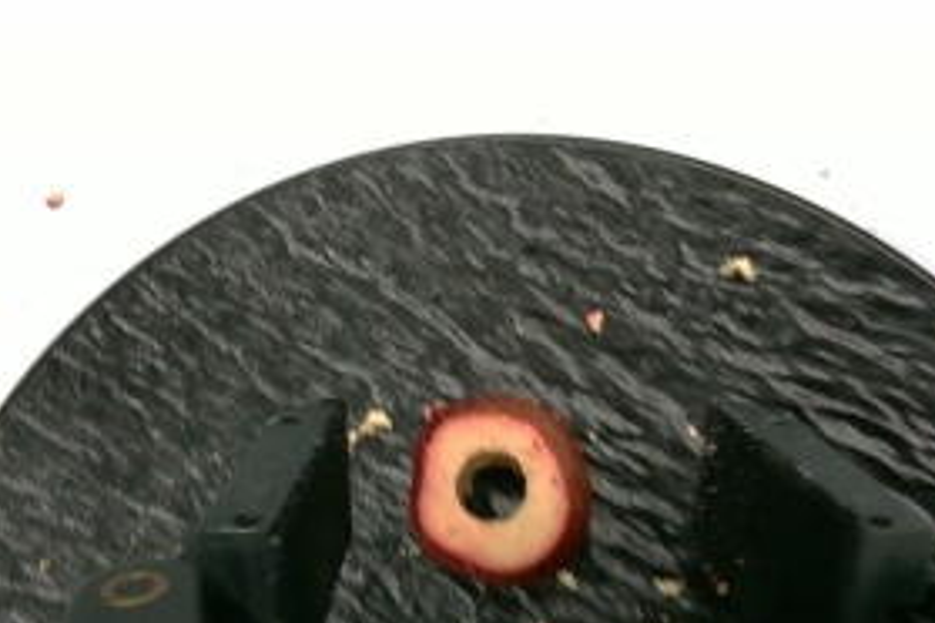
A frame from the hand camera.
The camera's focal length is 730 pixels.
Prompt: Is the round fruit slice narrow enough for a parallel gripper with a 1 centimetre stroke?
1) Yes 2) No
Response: 2

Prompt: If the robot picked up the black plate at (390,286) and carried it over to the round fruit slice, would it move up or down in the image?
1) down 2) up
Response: 1

